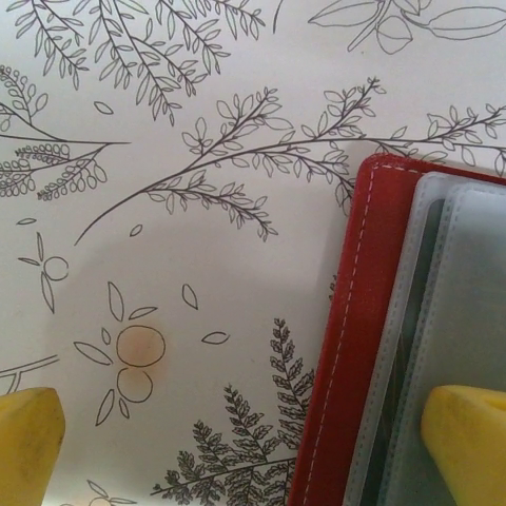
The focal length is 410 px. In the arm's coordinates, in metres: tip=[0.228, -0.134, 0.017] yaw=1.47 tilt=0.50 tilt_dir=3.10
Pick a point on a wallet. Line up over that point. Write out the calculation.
Wallet: at (465, 273)
Where the gripper would land: (265, 392)
Offset right in the image ≈ 0.044 m
Offset up in the image ≈ 0.030 m
Image right, in the arm's axes = (cos(yaw), sin(yaw)) = (cos(1.47), sin(1.47)) = (0.101, 0.995)
Image up, in the arm's axes = (-sin(yaw), cos(yaw)) = (-0.995, 0.101)
Move = offset right * image right + offset up * image up = 0.044 * (0.101, 0.995) + 0.030 * (-0.995, 0.101) = (-0.025, 0.047) m
New position = tip + move = (0.228, -0.134) + (-0.025, 0.047) = (0.203, -0.087) m
Distance to move = sqrt((-0.025)^2 + 0.047^2) = 0.053 m
Lined up before the move (within 0.02 m)? 0.053 >= 0.02, so no
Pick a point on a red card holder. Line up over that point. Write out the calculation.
Red card holder: at (387, 179)
Where the gripper would land: (265, 392)
Offset right in the image ≈ 0.030 m
Offset up in the image ≈ 0.052 m
Image right, in the arm's axes = (cos(yaw), sin(yaw)) = (cos(1.47), sin(1.47)) = (0.101, 0.995)
Image up, in the arm's axes = (-sin(yaw), cos(yaw)) = (-0.995, 0.101)
Move = offset right * image right + offset up * image up = 0.030 * (0.101, 0.995) + 0.052 * (-0.995, 0.101) = (-0.049, 0.035) m
New position = tip + move = (0.228, -0.134) + (-0.049, 0.035) = (0.179, -0.099) m
Distance to move = sqrt((-0.049)^2 + 0.035^2) = 0.060 m
Lined up before the move (within 0.02 m)? 0.060 >= 0.02, so no
